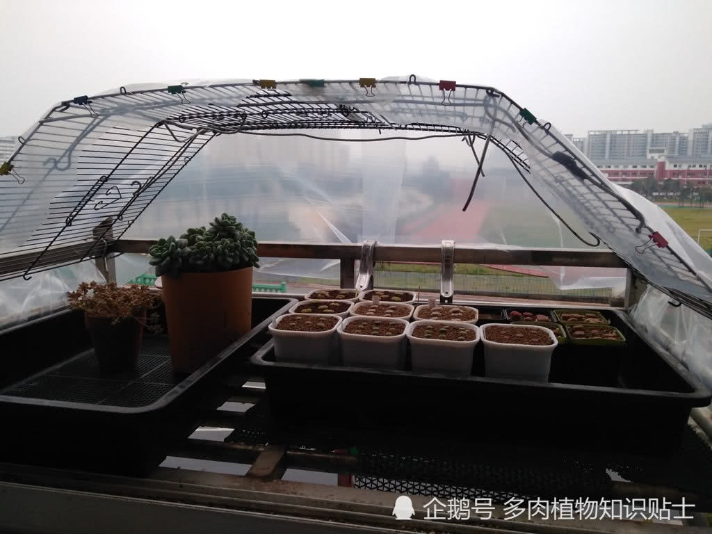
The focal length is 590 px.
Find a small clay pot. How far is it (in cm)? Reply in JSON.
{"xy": [116, 342], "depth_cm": 78.5}
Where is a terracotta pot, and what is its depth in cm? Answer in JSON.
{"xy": [205, 314], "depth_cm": 78.0}
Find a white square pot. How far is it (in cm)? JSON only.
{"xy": [517, 357], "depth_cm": 65.3}
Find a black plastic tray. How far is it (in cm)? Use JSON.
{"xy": [500, 402], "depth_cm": 63.6}
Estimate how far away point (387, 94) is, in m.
0.695
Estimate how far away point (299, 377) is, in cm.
67.4
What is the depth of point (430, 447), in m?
0.631
